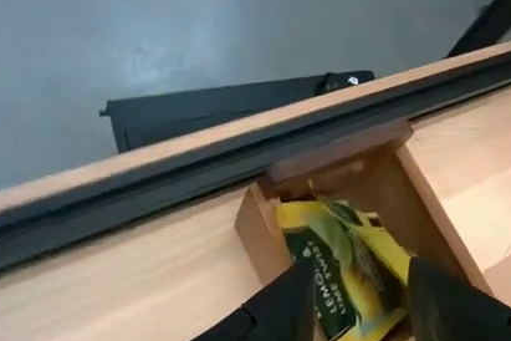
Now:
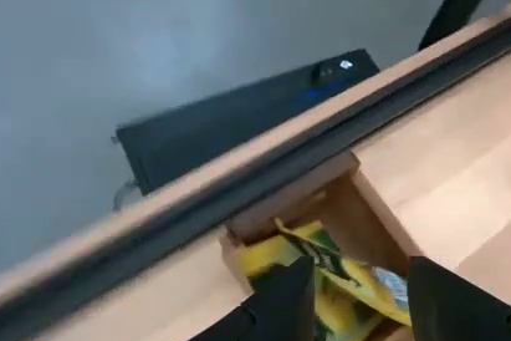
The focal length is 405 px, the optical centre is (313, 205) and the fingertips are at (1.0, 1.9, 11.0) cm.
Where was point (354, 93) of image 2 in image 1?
[399, 78]
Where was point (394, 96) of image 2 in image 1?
[430, 91]
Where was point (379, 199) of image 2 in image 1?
[424, 180]
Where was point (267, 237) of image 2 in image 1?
[301, 198]
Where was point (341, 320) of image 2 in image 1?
[369, 305]
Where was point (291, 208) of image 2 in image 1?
[328, 173]
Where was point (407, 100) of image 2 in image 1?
[442, 97]
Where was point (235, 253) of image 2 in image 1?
[270, 206]
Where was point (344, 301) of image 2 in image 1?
[371, 286]
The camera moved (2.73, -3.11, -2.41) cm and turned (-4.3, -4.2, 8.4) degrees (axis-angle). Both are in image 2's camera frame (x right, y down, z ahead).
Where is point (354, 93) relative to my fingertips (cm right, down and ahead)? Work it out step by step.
In image 1: (399, 78)
Lens distortion: small
With the camera's turn undone = (399, 78) rotated by (4.3, 4.2, -8.4) degrees = (411, 27)
Parallax in y = 27 - 93 = -66 px
Pixels from centre = 27 - 205 = -178 px
Depth = (focal length × move down - pixels from centre × move ahead) / parallax = (405 × (-3.11) - (-178) × (-2.41)) / (-66) = (-1259.55 - 428.98) / (-66) = -1688.53 / (-66) = 25.6 cm
Right of the camera = (x - centre x) × depth / focal length = (354 - 313) × 25.6 / 405 = 2.6 cm
Down from the camera = (y - centre y) × depth / focal length = (93 - 205) × 25.6 / 405 = -7.1 cm
Offset = (right, down, depth) - fingertips = (2.6, -7.1, 25.6) - (1.0, 1.9, 11.0) = (1.6, -9.0, 14.6) cm
Is that point where the fingertips would close? no
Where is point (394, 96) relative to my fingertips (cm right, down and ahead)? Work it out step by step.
In image 1: (430, 91)
Lens distortion: small
With the camera's turn undone = (430, 91) rotated by (4.3, 4.2, -8.4) degrees = (445, 35)
Parallax in y = 35 - 96 = -61 px
Pixels from centre = 35 - 205 = -170 px
Depth = (focal length × move down - pixels from centre × move ahead) / parallax = (405 × (-3.11) - (-170) × (-2.41)) / (-61) = (-1259.55 - 409.7) / (-61) = -1669.25 / (-61) = 27.4 cm
Right of the camera = (x - centre x) × depth / focal length = (394 - 313) × 27.4 / 405 = 5.5 cm
Down from the camera = (y - centre y) × depth / focal length = (96 - 205) × 27.4 / 405 = -7.4 cm
Offset = (right, down, depth) - fingertips = (5.5, -7.4, 27.4) - (1.0, 1.9, 11.0) = (4.5, -9.3, 16.4) cm
Is that point where the fingertips would close? no
